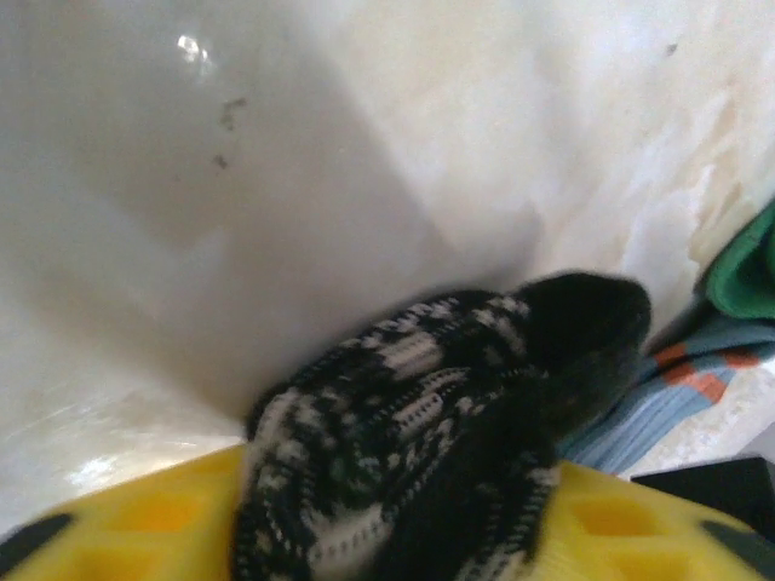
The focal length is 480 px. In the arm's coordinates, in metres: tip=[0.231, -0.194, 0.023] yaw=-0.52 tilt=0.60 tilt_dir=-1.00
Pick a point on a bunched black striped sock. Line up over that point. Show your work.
Bunched black striped sock: pixel (412, 400)
Where the gripper would land: (350, 418)
Error right in the image ≈ 0.001 m
Error up in the image ≈ 0.028 m
Image right, in the arm's axes = (cos(yaw), sin(yaw)) = (cos(-0.52), sin(-0.52)) = (0.868, -0.497)
Image up, in the arm's axes = (-sin(yaw), cos(yaw)) = (0.497, 0.868)
Move = error right · image right + error up · image up = 0.001 · (0.868, -0.497) + 0.028 · (0.497, 0.868) = (0.015, 0.024) m
Goal = tip + move = (0.231, -0.194) + (0.015, 0.024) = (0.246, -0.170) m
Length of the move = √(0.015² + 0.024²) = 0.028 m
Already lined up (within 0.02 m)? 0.028 ≥ 0.02, so no
